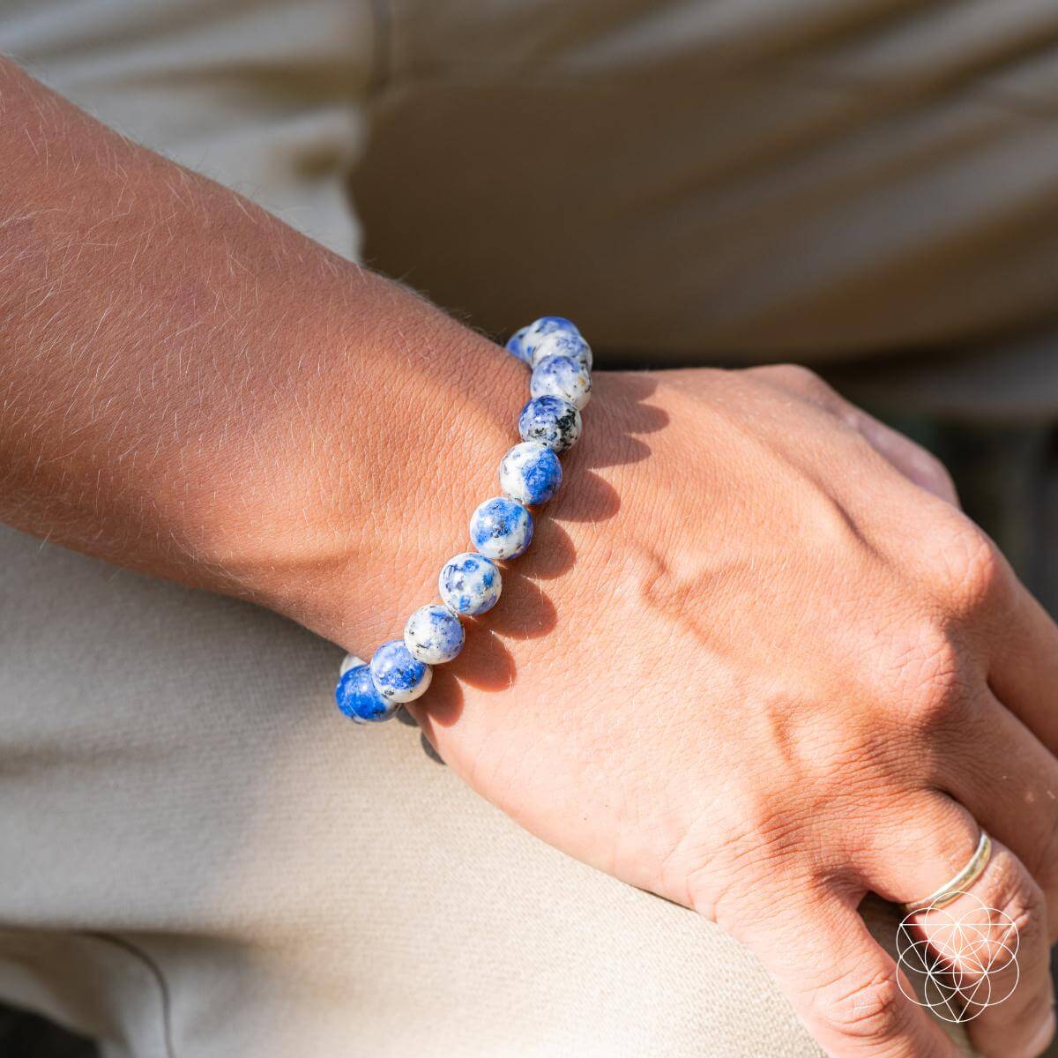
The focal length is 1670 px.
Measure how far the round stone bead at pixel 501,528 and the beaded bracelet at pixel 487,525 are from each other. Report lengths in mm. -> 2 millimeters.
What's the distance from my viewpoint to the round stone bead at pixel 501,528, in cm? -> 26.4 centimeters.
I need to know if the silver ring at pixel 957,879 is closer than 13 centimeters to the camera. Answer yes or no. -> No.
